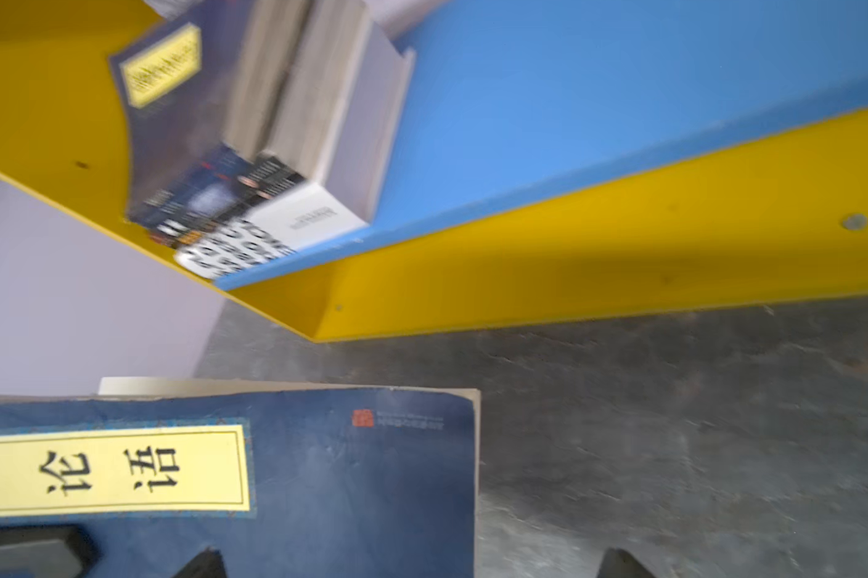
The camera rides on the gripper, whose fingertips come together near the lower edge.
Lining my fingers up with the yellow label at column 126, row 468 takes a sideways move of 93mm to the left.
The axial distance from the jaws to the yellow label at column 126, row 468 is 44mm.
